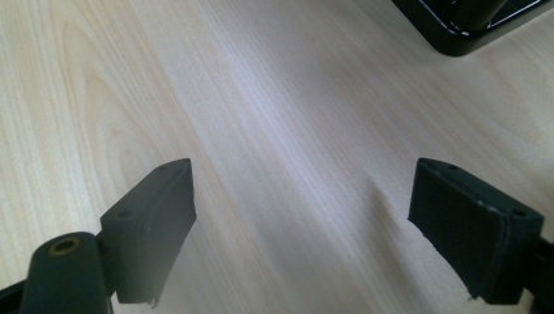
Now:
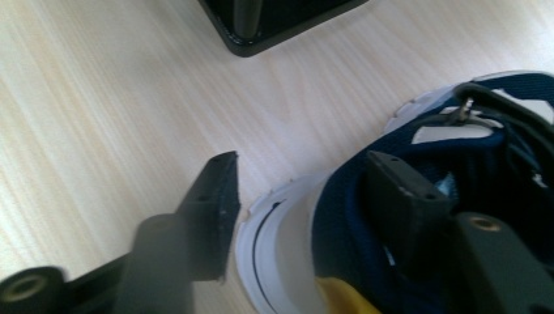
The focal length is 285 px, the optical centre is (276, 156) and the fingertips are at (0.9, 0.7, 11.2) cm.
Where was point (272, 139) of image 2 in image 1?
[515, 164]
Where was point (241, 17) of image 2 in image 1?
[472, 2]
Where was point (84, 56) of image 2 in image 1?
[259, 67]
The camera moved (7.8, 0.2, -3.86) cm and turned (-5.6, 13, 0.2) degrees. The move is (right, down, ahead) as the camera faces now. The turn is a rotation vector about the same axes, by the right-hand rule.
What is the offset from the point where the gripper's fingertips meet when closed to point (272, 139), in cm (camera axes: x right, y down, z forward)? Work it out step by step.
In image 1: (515, 164)
Lens distortion: small
Corrected for the turn = (515, 164) rotated by (5.6, -13, -0.2) degrees = (421, 136)
Parallax in x = 421 − 272 = 149 px
Pixels from centre = 421 − 276 = 145 px
Depth = (focal length × move right − pixels from centre × move ahead) / parallax = (285 × 7.8 − 145 × (-3.86)) / 149 = (2223 − (-559.7)) / 149 = 2782.7 / 149 = 18.7 cm
Right of the camera = (x − centre x) × depth / focal length = (272 − 276) × 18.7 / 285 = -0.3 cm
Down from the camera = (y − centre y) × depth / focal length = (139 − 156) × 18.7 / 285 = -1.1 cm
Offset = (right, down, depth) − fingertips = (-0.3, -1.1, 18.7) − (0.9, 0.7, 11.2) = (-1.2, -1.8, 7.5) cm
If I closed now, would that point be between the fingertips? no
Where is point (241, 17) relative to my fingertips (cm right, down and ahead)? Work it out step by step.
In image 1: (472, 2)
Lens distortion: small
Corrected for the turn = (472, 2) rotated by (5.6, -13, -0.2) degrees = (396, -15)
Parallax in x = 396 − 241 = 155 px
Pixels from centre = 396 − 276 = 120 px
Depth = (focal length × move right − pixels from centre × move ahead) / parallax = (285 × 7.8 − 120 × (-3.86)) / 155 = (2223 − (-463.2)) / 155 = 2686.2 / 155 = 17.3 cm
Right of the camera = (x − centre x) × depth / focal length = (241 − 276) × 17.3 / 285 = -2.1 cm
Down from the camera = (y − centre y) × depth / focal length = (17 − 156) × 17.3 / 285 = -8.4 cm
Offset = (right, down, depth) − fingertips = (-2.1, -8.4, 17.3) − (0.9, 0.7, 11.2) = (-3.0, -9.1, 6.1) cm
If I closed now, would that point be between the fingertips? no
